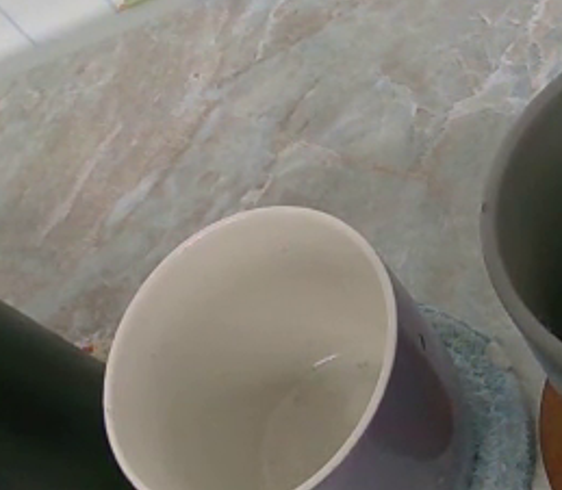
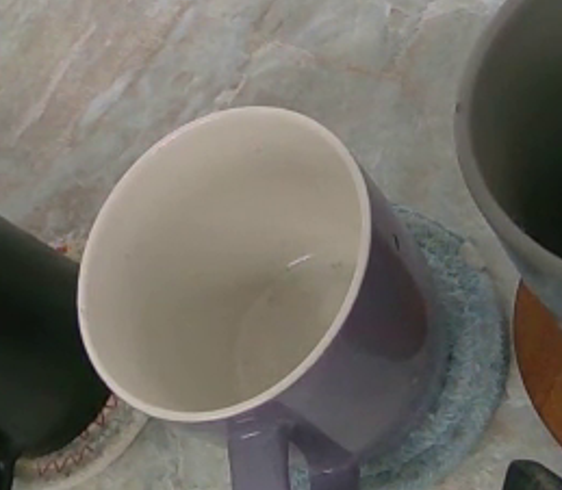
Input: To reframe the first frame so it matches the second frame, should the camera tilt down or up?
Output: Down.
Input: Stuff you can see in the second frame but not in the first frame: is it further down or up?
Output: Down.
